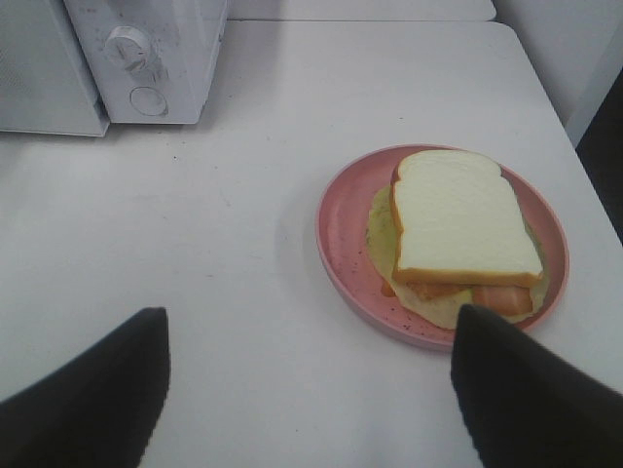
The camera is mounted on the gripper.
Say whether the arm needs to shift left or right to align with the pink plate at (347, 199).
Pretty sure it's right.

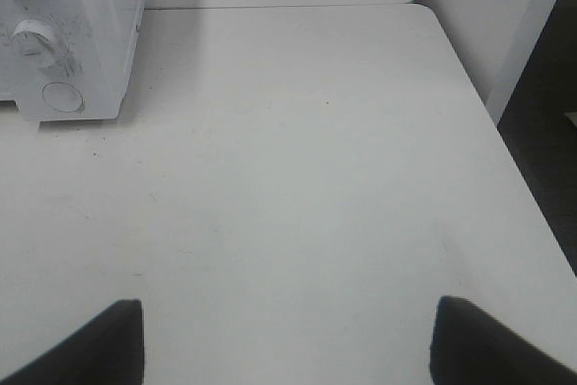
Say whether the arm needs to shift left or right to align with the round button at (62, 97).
Pretty sure it's left.

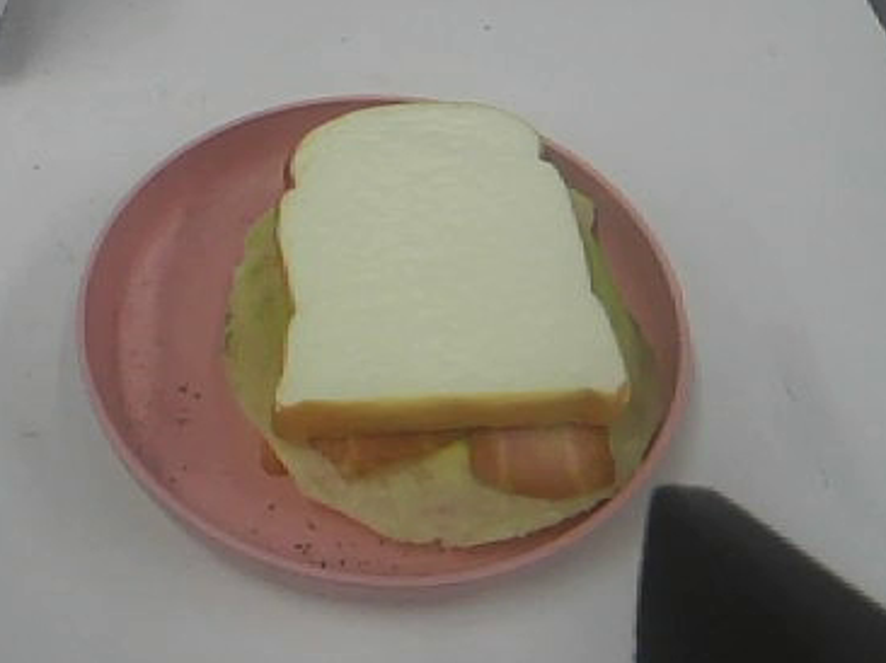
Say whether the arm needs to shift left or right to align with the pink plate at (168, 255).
Pretty sure it's left.

